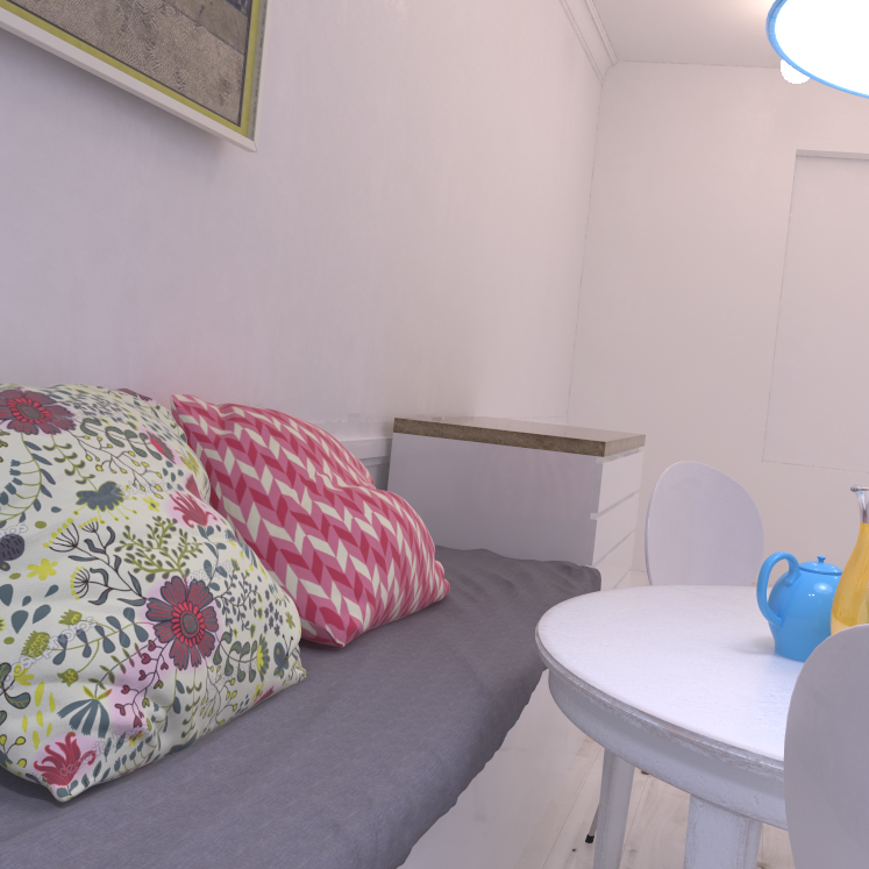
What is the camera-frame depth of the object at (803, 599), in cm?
150.7
